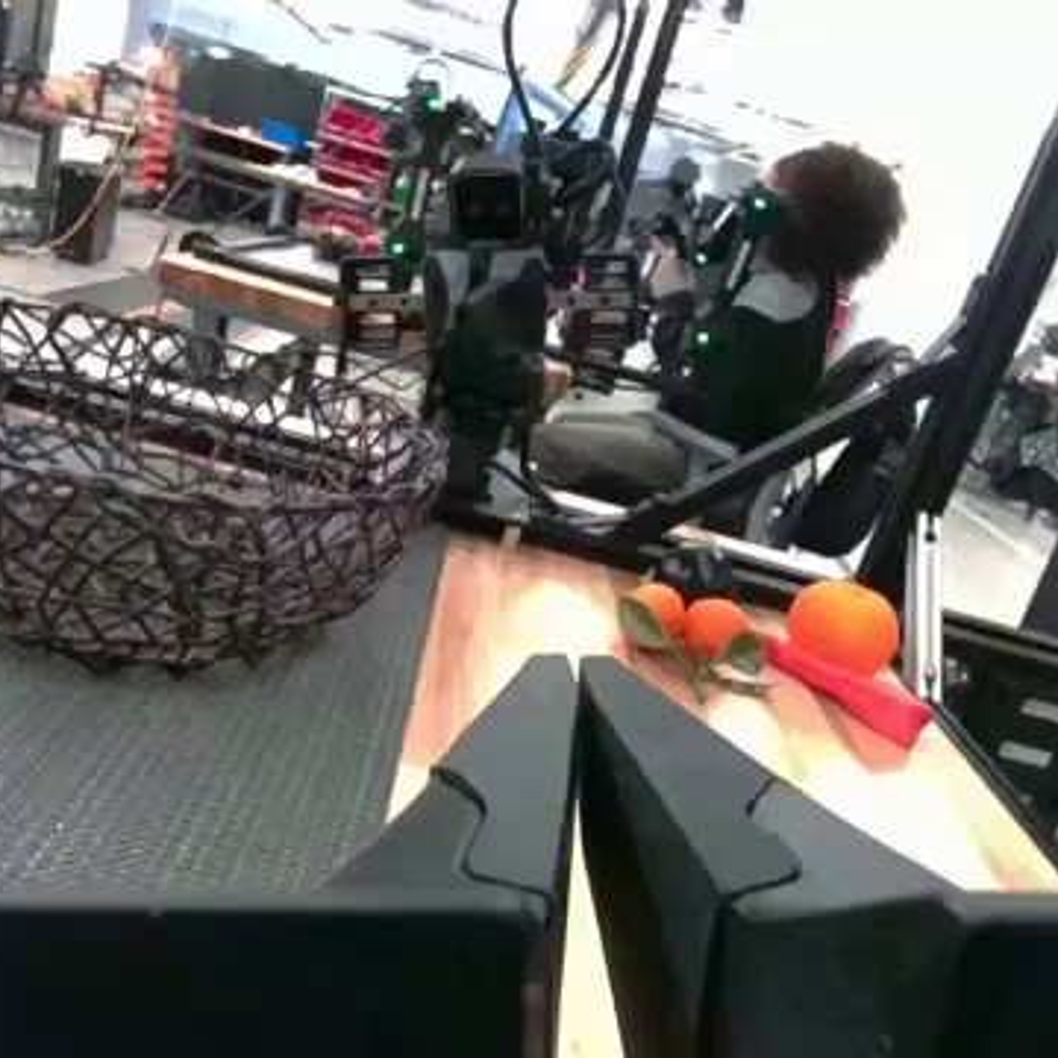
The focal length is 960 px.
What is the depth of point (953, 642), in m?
0.787
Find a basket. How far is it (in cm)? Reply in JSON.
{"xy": [148, 509], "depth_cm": 38.8}
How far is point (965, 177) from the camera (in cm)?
491.6
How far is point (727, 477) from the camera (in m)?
0.756
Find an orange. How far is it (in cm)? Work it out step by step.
Location: (844, 627)
Edge pixels: (798, 600), (895, 649)
Size in pixels = √((895 - 798)² + (649 - 600)²) = 109 px
Physical size ≈ 7.4 cm
Distance from the camera = focal length · physical size / size in pixels = 960 · 7.4 / 109 = 65.2 cm
